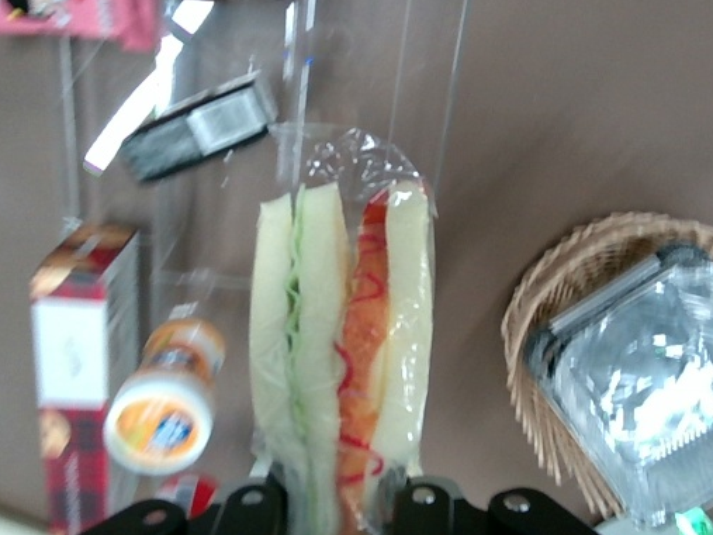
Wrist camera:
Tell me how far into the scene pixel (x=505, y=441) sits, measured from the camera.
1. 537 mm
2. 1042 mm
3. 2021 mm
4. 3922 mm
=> 1
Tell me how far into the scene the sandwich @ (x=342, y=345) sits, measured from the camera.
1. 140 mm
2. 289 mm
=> 1
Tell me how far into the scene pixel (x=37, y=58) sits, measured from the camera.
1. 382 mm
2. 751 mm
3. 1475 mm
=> 1
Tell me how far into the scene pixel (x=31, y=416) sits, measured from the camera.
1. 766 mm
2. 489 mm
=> 2
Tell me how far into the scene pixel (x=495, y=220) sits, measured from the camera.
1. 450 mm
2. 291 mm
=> 1
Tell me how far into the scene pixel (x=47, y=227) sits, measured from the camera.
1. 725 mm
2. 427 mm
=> 2
